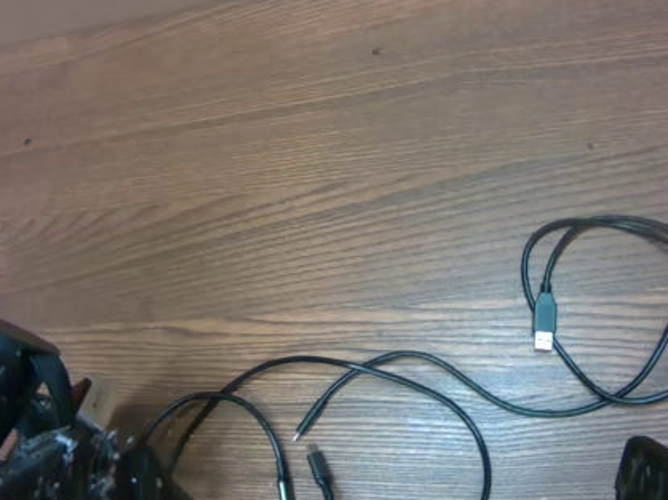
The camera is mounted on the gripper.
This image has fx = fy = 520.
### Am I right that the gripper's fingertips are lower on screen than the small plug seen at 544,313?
Yes

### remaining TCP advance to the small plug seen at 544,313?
25.8 cm

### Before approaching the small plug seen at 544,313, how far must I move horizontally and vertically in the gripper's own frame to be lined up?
Right 12.6 cm, then down 11.3 cm

